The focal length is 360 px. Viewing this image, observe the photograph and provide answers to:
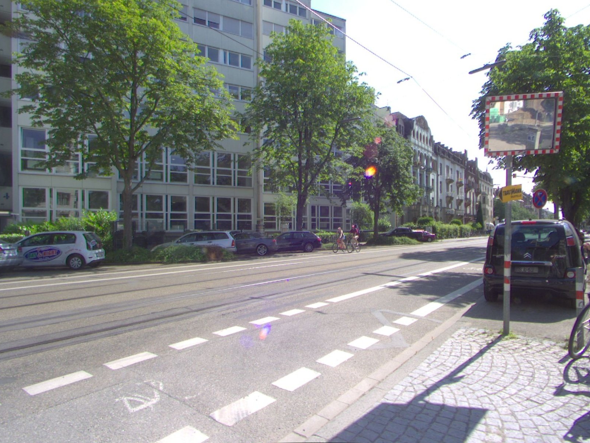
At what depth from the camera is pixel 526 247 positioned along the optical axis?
640cm

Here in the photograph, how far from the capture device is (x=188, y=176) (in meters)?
30.4

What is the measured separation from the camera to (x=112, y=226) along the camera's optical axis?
2161 centimetres

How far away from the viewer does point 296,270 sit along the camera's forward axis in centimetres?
1242

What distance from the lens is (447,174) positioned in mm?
75252

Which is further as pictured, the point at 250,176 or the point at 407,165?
the point at 407,165

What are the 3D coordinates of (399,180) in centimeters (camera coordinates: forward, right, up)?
(3407, 997, 377)

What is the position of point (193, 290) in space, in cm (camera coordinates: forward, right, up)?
(867, -238, -156)

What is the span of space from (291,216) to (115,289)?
1178 inches

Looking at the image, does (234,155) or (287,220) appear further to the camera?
(287,220)

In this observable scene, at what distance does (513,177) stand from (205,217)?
27.2 metres

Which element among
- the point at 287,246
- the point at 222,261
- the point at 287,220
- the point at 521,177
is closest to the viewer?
the point at 222,261

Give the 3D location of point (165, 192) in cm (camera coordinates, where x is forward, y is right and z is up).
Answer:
(2965, -1030, 219)

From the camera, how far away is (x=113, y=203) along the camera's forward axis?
26549mm

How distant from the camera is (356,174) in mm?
35888

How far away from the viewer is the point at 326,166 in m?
29.8

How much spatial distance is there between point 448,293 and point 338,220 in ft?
117

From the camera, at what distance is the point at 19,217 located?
24.4 meters

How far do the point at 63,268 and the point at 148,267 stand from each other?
9.90 feet

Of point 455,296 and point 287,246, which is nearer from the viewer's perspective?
point 455,296

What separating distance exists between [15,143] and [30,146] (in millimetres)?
1783

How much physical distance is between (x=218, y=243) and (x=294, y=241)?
6.36 metres

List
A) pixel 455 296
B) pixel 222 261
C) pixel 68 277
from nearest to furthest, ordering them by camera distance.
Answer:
pixel 455 296
pixel 68 277
pixel 222 261
